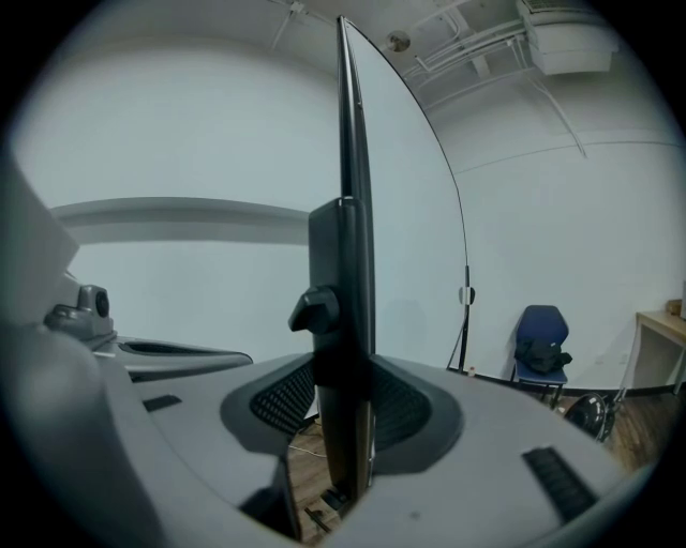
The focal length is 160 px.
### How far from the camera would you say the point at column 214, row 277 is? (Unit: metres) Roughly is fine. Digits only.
0.7

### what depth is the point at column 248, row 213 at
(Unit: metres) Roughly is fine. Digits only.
0.8

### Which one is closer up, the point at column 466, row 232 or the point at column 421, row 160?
point at column 466, row 232

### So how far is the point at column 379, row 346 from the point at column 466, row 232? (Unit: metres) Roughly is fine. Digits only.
1.4

